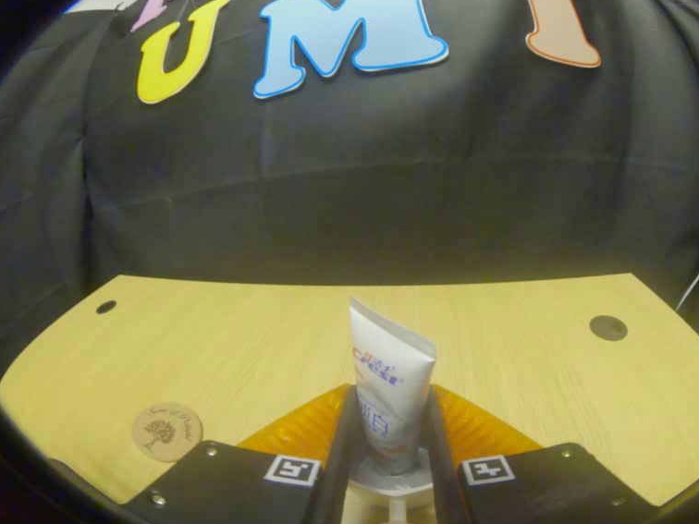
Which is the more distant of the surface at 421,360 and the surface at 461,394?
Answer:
the surface at 461,394
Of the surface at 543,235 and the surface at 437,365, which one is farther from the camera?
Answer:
the surface at 543,235
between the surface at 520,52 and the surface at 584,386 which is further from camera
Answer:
the surface at 520,52
